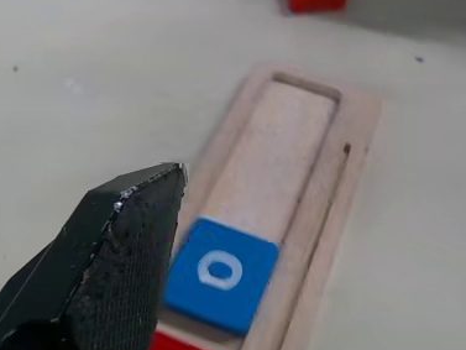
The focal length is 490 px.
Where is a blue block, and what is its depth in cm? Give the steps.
Position in the image: (224, 266)
Edges: (202, 319), (236, 230)
Span in pixels = sqrt((236 - 202)^2 + (319 - 230)^2) = 95 px
Physical span: about 3.1 cm
Distance from the camera = focal length * physical span / span in pixels = 490 * 3.1 / 95 = 16.0 cm
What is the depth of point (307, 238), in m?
0.173
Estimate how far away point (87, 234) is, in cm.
6.8
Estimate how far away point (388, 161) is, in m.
0.199
